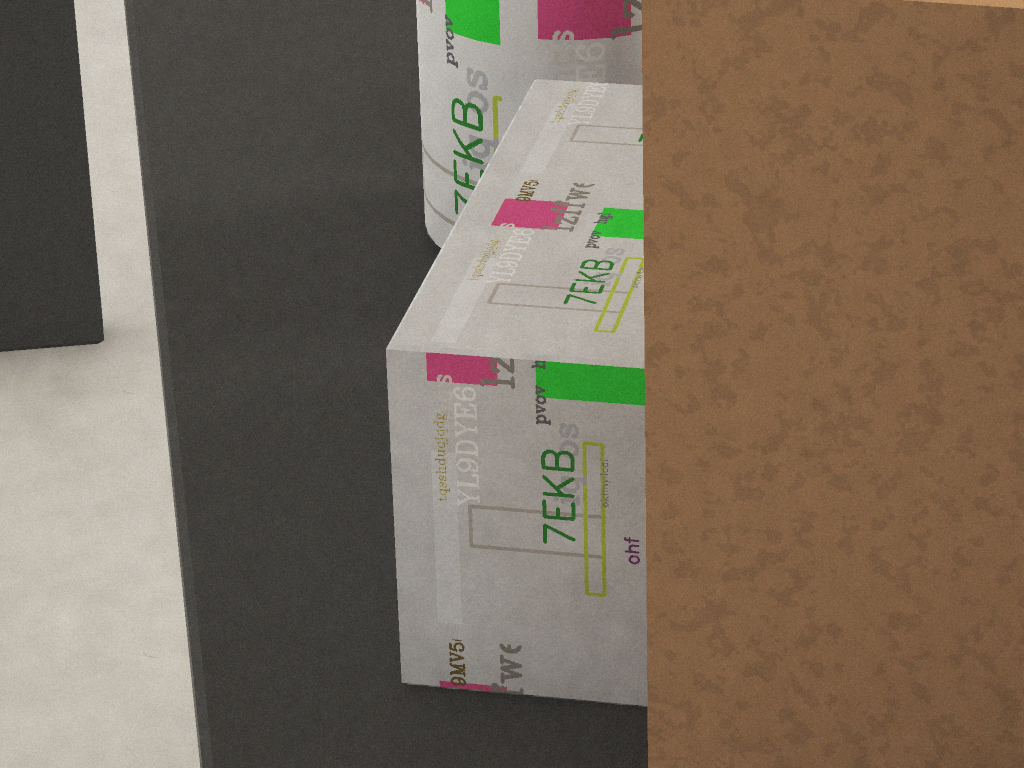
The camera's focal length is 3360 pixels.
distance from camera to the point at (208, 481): 716 millimetres
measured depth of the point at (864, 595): 532 millimetres
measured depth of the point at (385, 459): 723 millimetres
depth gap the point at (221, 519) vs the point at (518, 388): 95 millimetres
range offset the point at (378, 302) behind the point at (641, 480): 182 millimetres
